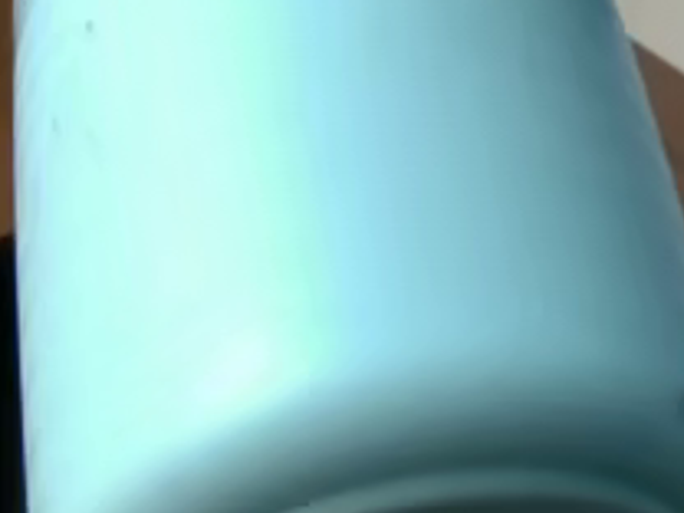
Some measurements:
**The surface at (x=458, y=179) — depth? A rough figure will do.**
8 cm

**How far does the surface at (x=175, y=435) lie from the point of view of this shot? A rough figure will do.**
8 cm

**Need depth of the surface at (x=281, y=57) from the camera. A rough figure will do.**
9 cm

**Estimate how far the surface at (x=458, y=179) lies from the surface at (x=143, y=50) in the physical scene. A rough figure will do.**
3 cm

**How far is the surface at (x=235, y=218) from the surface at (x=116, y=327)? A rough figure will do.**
1 cm

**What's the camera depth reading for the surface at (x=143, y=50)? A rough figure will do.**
9 cm

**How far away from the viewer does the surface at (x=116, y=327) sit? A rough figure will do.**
8 cm

